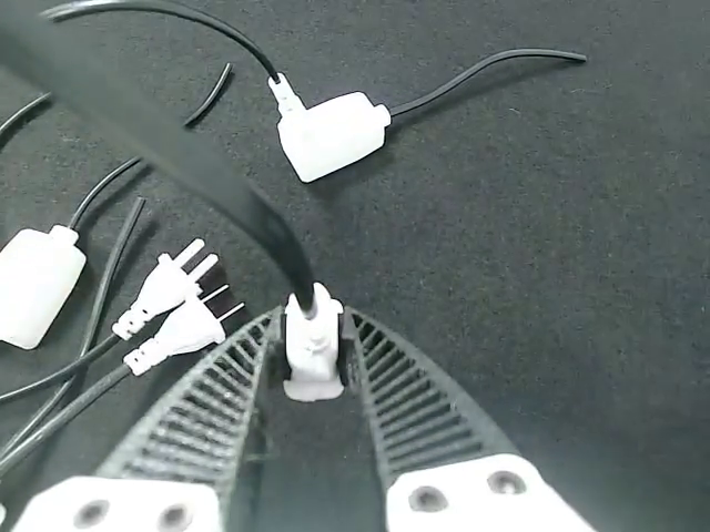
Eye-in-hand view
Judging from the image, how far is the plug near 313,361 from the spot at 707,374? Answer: 17.0 centimeters
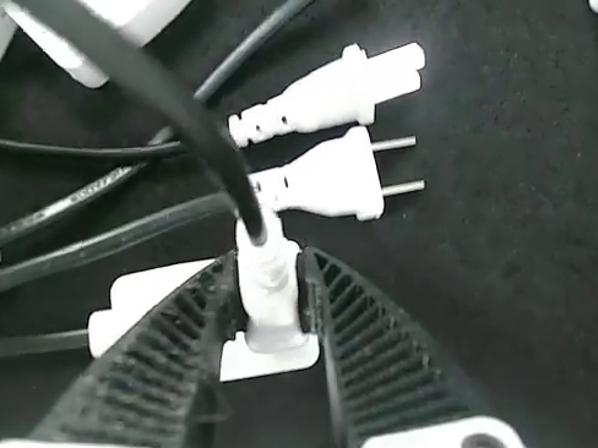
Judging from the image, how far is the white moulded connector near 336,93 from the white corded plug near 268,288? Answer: 5.0 centimeters
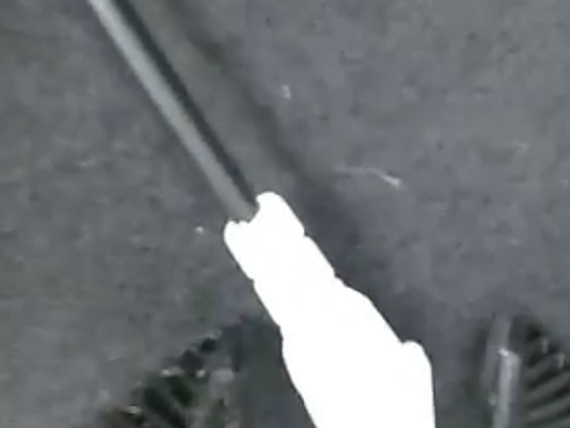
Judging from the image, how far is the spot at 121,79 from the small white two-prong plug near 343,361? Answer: 4.7 centimeters
